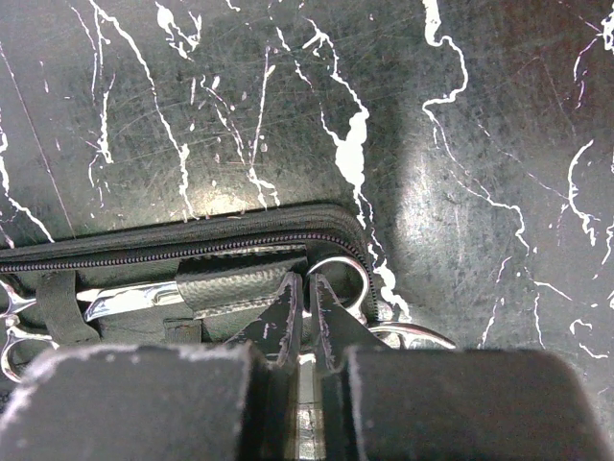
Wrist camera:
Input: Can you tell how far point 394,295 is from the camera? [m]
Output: In camera coordinates, point 394,295 has a depth of 0.159 m.
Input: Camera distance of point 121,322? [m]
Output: Along the camera's viewing axis, point 121,322 is 0.167 m out.
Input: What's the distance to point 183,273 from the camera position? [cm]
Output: The range from the camera to point 183,273 is 15.1 cm.
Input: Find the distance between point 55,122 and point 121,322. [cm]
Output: The straight-line distance between point 55,122 and point 121,322 is 8.8 cm.
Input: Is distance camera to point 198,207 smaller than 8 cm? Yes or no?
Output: No
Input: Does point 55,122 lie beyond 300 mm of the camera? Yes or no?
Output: No
